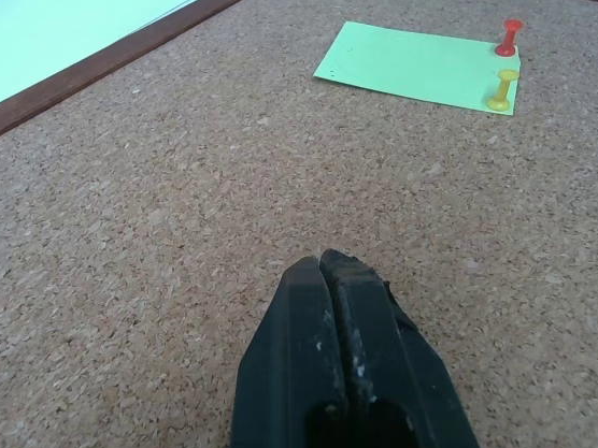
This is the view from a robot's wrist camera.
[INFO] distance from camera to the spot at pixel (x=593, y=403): 8.5 cm
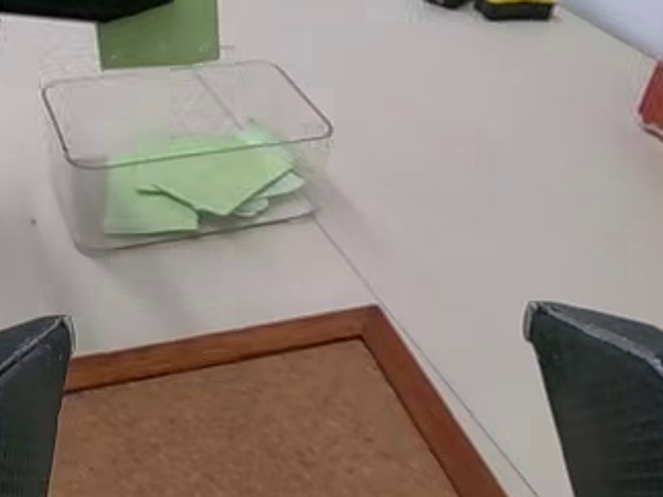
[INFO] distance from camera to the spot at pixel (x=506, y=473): 35.4 cm
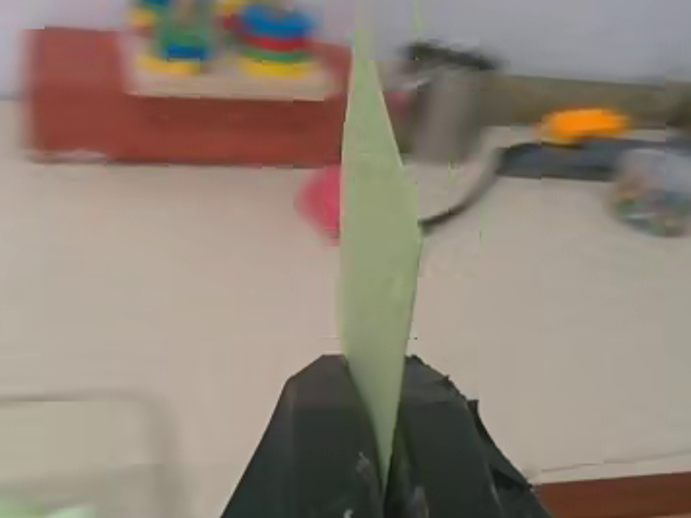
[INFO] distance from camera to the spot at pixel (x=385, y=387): 7.6 cm
